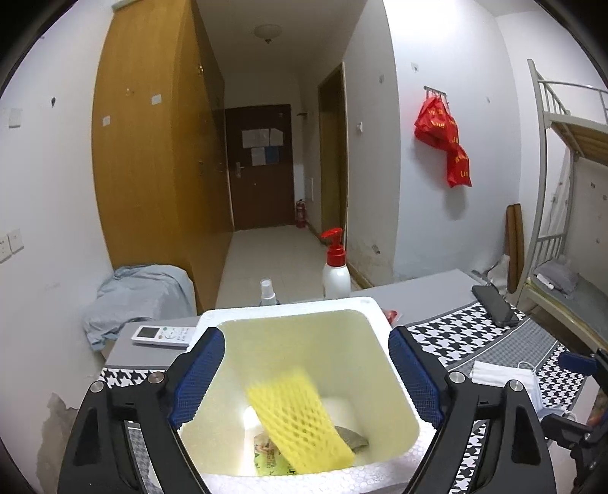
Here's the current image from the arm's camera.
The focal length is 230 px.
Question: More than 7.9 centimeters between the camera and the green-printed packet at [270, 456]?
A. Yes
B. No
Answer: A. Yes

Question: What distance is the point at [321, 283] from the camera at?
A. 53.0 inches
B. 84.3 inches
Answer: B. 84.3 inches

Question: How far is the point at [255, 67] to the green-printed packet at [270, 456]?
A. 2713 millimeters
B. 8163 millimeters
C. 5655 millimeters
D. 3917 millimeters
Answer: D. 3917 millimeters

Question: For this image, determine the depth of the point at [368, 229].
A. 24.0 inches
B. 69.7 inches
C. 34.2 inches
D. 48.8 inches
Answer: B. 69.7 inches

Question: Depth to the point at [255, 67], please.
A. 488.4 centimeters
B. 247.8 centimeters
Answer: B. 247.8 centimeters

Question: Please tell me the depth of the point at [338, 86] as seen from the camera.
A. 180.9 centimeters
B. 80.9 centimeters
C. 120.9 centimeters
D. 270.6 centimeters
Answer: A. 180.9 centimeters

